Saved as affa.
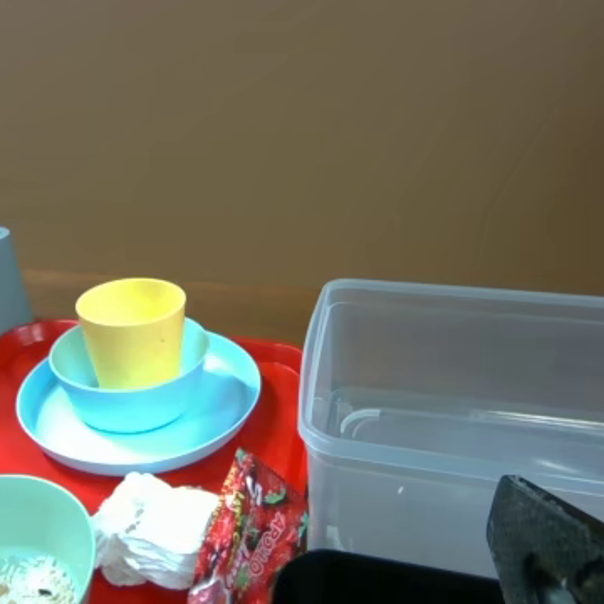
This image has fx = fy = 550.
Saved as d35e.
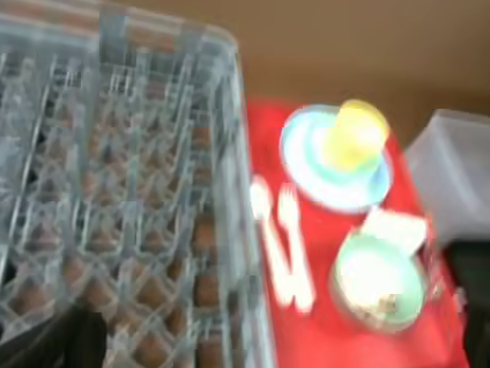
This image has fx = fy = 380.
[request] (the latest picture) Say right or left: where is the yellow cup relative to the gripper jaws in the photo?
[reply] right
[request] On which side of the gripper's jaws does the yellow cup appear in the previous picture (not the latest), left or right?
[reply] left
